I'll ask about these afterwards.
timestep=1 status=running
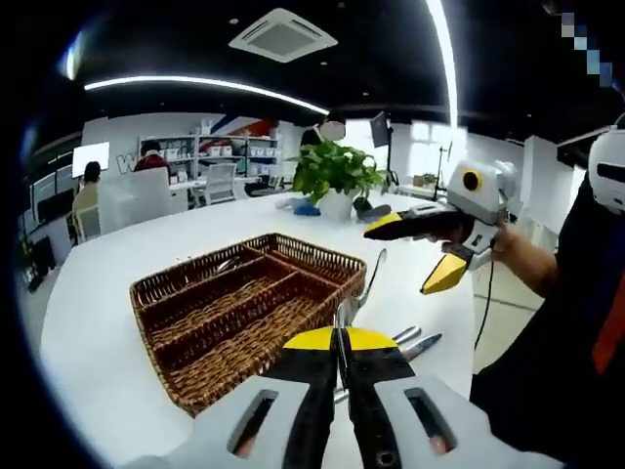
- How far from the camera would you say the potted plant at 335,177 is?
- 70.6 cm
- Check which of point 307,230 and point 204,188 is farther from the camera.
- Point 204,188
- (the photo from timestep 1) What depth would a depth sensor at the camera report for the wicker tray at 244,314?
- 23.9 cm
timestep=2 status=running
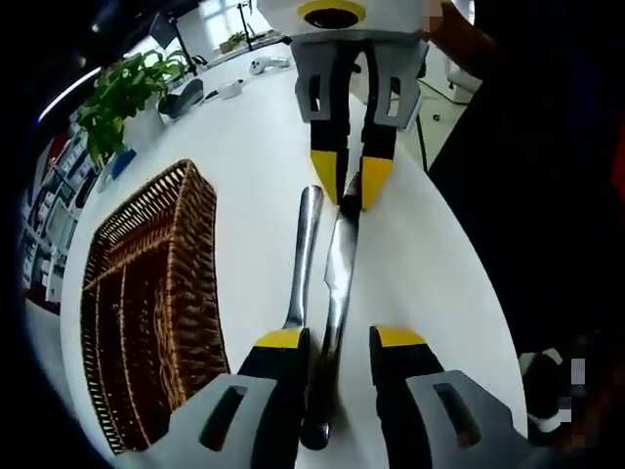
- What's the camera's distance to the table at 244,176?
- 20.5 cm
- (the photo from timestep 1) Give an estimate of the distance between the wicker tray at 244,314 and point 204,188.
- 270.8 cm
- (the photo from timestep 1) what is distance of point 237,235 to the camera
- 57.2 cm
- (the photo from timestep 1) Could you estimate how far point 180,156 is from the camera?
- 306.4 cm
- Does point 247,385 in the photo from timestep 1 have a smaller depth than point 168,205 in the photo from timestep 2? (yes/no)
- Yes
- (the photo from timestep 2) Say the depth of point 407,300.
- 13.0 cm
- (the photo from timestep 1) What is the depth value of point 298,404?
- 4.9 cm
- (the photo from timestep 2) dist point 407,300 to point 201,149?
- 34.2 cm
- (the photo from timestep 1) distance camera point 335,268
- 39.6 cm
